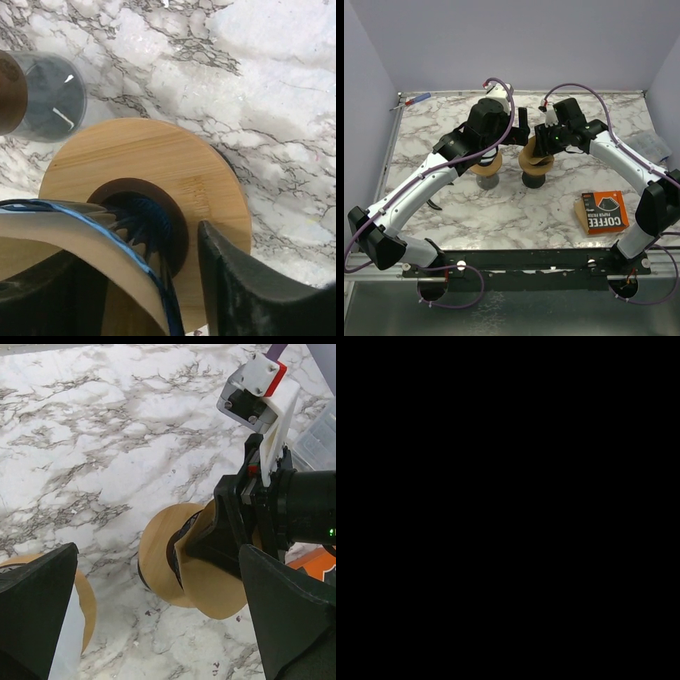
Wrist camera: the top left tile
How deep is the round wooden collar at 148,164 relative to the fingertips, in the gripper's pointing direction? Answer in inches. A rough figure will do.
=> Approximately 1 in
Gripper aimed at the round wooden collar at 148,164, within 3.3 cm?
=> Yes
